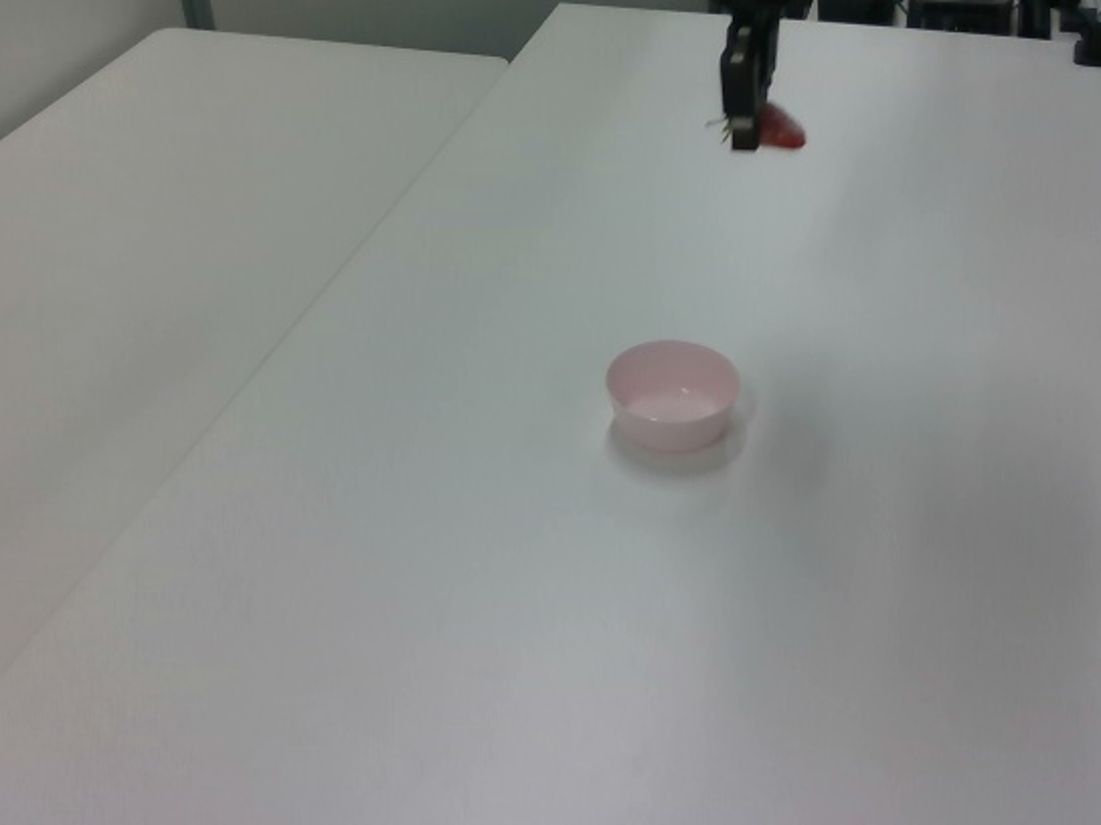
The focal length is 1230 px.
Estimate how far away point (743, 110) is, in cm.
98.9
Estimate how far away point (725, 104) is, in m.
0.987
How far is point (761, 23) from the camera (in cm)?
97.6
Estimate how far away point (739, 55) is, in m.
0.953
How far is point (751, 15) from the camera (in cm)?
95.6
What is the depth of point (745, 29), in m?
0.965
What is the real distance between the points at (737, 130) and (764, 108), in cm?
5.2
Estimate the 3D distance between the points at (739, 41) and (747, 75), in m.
0.029
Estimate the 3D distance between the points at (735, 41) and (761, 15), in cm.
3.0
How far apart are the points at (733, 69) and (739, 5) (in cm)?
5.0
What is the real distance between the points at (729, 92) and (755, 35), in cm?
4.7
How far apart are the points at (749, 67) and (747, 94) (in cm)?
2.8
